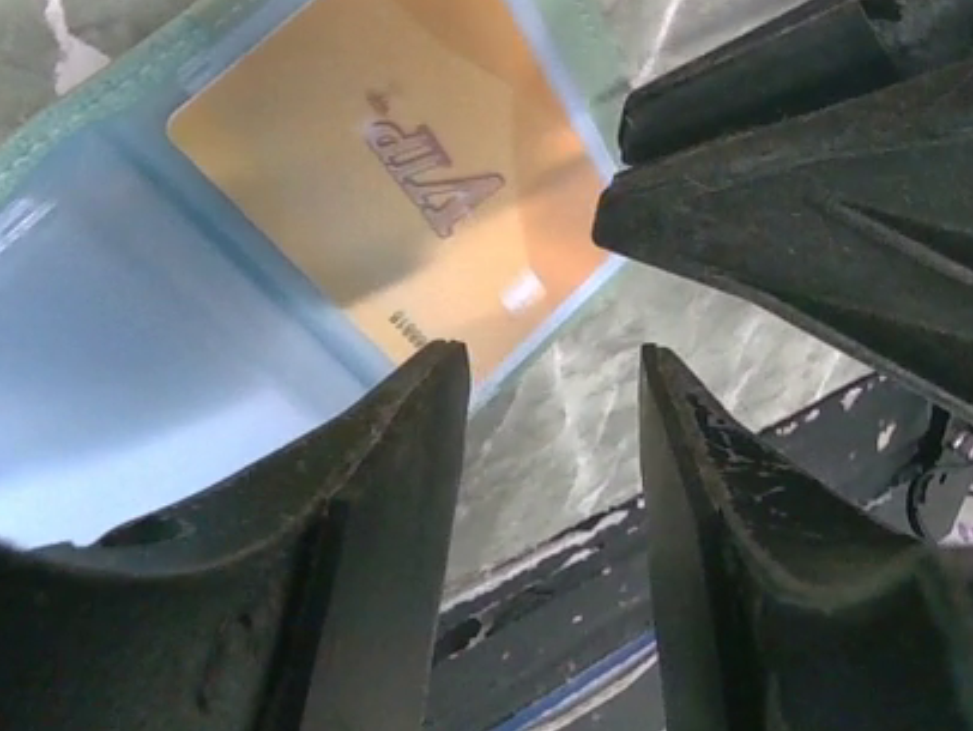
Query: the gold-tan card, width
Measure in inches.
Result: 2.2 inches.
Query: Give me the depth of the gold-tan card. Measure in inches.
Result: 6.2 inches.
